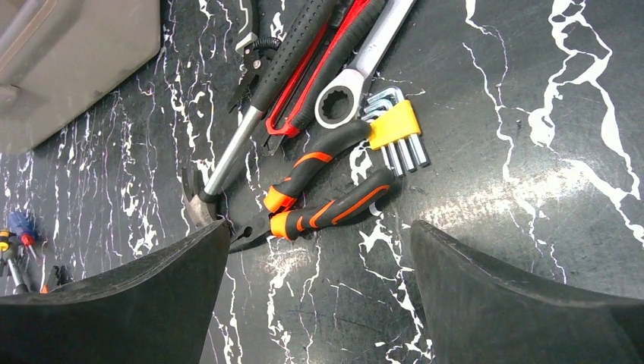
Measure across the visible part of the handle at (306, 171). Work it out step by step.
Actual size ≈ 9.2 cm
Endpoints: (267, 207), (361, 121)
Size in the image = √((361 - 267)² + (207 - 121)²) = 127 px
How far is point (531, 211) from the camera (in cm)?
16.9
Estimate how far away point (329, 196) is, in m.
0.235
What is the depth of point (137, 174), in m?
0.375
